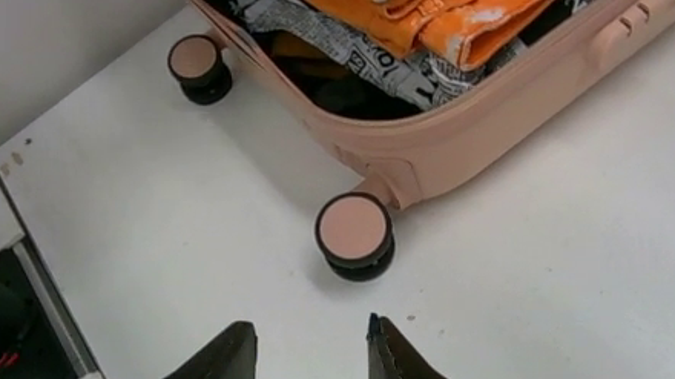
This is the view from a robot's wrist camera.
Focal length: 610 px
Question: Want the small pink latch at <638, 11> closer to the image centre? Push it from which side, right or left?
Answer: Right

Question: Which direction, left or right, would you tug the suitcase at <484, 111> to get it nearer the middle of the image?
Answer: Left

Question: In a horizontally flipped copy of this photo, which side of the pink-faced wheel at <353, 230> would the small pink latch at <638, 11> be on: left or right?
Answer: Left

